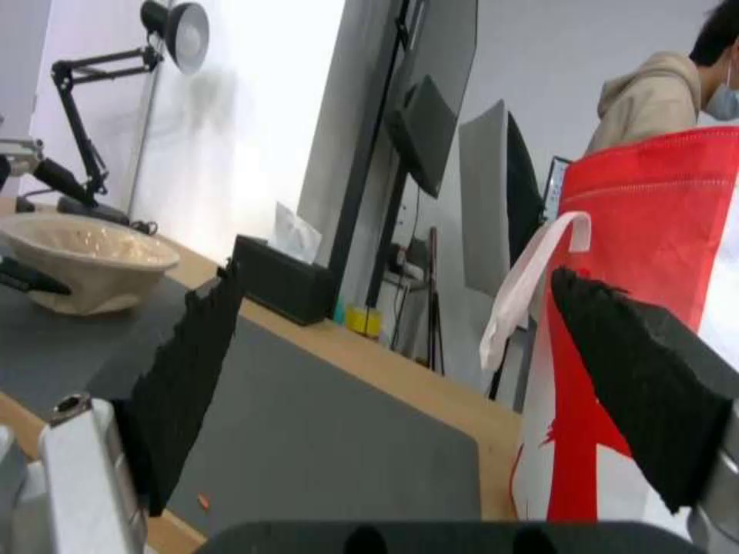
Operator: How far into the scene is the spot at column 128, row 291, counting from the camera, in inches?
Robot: 19.4 in
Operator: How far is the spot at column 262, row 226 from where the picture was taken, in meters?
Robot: 1.018 m
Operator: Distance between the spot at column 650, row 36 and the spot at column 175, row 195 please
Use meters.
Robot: 3.327 m
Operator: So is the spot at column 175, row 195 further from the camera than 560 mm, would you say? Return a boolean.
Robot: true
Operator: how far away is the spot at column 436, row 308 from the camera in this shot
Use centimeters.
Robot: 303.9 cm
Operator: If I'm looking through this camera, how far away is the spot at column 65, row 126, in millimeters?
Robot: 1143 mm
